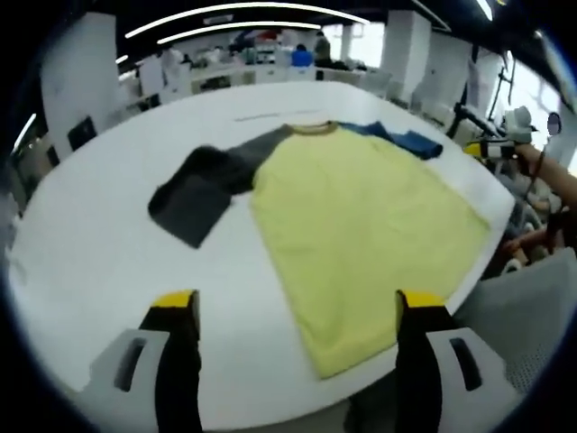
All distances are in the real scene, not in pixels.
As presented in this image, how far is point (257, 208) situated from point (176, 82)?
2337mm

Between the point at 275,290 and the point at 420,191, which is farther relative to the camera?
the point at 420,191

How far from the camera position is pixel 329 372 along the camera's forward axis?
115 mm

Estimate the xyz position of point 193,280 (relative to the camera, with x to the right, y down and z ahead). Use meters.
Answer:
(-0.106, 0.071, 0.169)

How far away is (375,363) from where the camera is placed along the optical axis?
4.64 inches

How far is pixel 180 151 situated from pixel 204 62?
5710 mm

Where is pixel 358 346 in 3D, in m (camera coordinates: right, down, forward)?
(0.055, 0.118, 0.130)

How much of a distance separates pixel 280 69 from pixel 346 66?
3.402 ft

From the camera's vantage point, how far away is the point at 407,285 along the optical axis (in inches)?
6.66

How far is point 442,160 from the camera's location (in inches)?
14.95

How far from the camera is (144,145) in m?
0.393

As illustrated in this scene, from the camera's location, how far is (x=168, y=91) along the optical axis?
147.8cm

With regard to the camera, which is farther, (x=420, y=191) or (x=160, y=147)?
(x=160, y=147)

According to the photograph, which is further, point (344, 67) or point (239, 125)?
point (344, 67)

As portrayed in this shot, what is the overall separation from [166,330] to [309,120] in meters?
0.507

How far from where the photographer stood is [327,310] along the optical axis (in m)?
0.156

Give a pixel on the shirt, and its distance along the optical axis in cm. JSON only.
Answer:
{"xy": [361, 216], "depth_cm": 23.4}

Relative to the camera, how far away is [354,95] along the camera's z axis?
0.771 metres
